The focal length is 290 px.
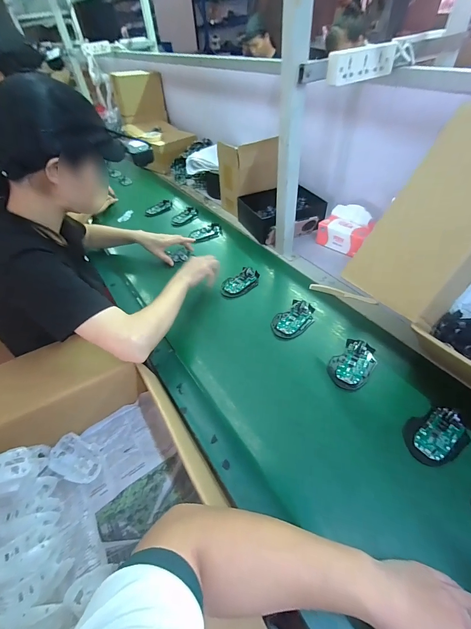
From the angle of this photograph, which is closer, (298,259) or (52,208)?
(52,208)

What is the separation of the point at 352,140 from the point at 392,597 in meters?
0.950

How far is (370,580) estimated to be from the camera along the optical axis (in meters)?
0.304

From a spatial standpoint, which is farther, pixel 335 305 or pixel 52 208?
pixel 335 305

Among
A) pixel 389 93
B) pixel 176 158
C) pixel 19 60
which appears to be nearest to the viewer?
pixel 389 93

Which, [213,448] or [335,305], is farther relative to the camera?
[335,305]

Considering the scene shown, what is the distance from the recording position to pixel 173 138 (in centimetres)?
130.0

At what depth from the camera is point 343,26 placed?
1.464m

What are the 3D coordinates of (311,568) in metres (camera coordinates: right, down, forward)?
(0.081, 0.269, 0.310)

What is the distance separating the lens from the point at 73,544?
0.482 m

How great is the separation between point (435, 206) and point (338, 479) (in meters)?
0.454

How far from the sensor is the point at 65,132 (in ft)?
1.710

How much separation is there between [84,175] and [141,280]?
332mm

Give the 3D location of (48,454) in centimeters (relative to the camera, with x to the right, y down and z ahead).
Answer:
(-36.1, 27.0, 56.3)

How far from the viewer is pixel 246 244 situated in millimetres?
916

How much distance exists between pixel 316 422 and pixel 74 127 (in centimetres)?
67.4

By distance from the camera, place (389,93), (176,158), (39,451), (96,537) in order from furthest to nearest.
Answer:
(176,158) > (389,93) > (39,451) > (96,537)

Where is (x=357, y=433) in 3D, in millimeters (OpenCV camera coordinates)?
(203, 197, 484)

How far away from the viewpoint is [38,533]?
455 mm

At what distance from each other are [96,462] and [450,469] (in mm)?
594

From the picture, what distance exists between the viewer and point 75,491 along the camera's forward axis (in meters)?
0.534

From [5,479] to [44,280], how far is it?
0.326m

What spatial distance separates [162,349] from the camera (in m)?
0.640
